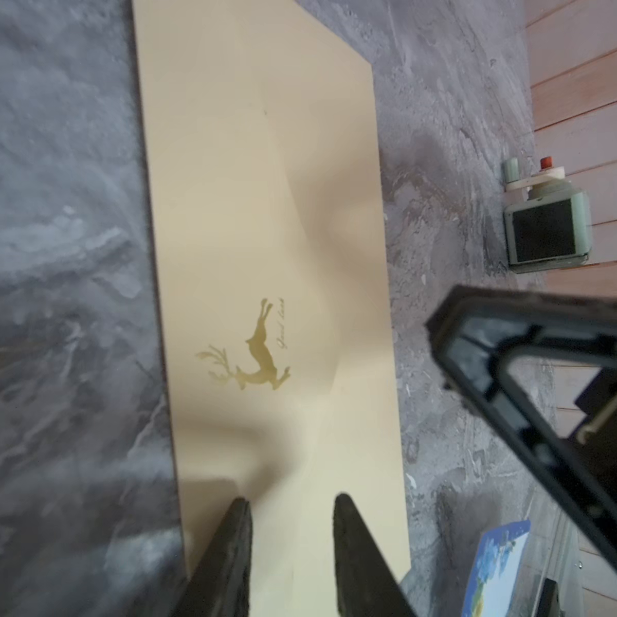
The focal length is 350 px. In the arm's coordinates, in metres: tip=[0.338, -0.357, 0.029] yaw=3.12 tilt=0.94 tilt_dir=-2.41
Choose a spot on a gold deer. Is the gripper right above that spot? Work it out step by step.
Gold deer: pixel (263, 360)
Where the gripper would land: (265, 499)
Offset right in the picture ≈ -0.002 m
Offset up in the picture ≈ 0.039 m
Picture right, in the arm's axes = (cos(yaw), sin(yaw)) = (cos(3.12), sin(3.12)) = (-1.000, 0.022)
Picture up, in the arm's axes = (-sin(yaw), cos(yaw)) = (-0.022, -1.000)
Move = offset right · picture right + offset up · picture up = -0.002 · (-1.000, 0.022) + 0.039 · (-0.022, -1.000) = (0.001, -0.039) m
New position = tip + move = (0.338, -0.357) + (0.001, -0.039) = (0.339, -0.396) m
Distance to move = √(0.001² + (-0.039)²) = 0.039 m
Lined up (within 0.02 m)? 0.039 ≥ 0.02, so no
